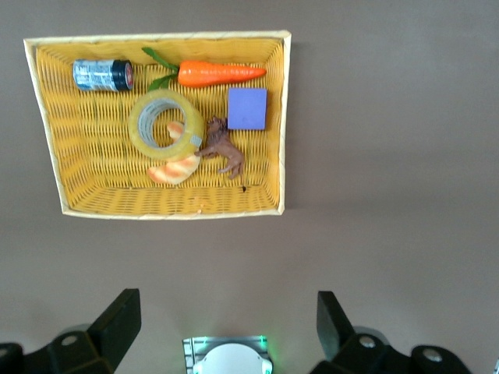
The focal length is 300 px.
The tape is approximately 4.7 inches in width.
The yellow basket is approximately 15.1 inches in width.
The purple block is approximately 2.3 inches in width.
